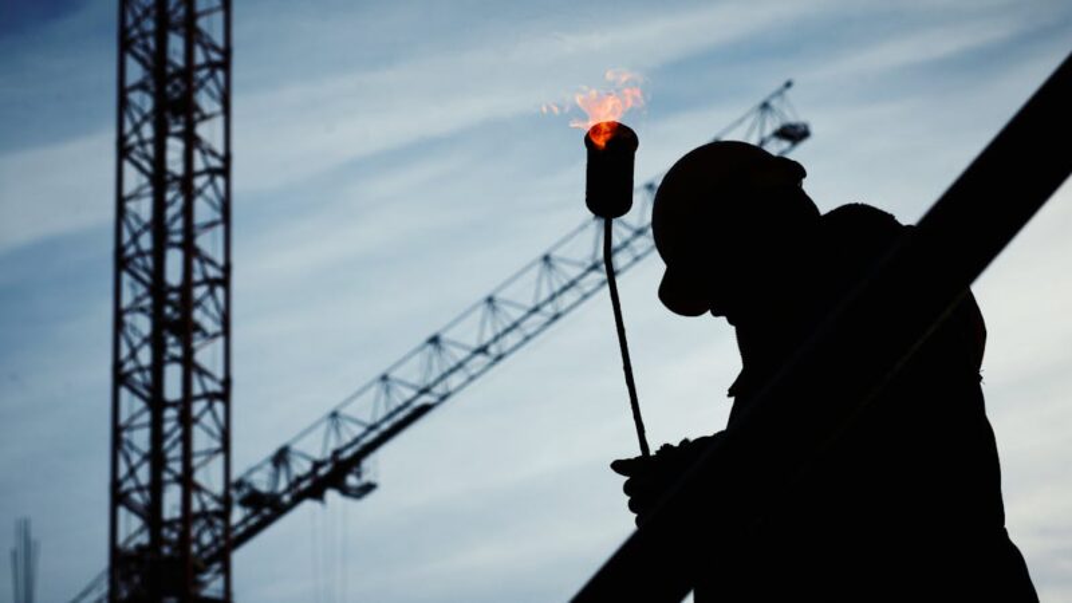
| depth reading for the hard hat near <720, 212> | 2.79 m |
